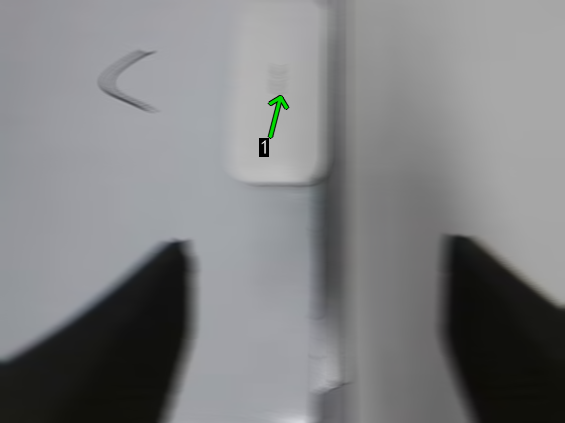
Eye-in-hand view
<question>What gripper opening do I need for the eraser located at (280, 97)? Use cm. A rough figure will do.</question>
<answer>6</answer>
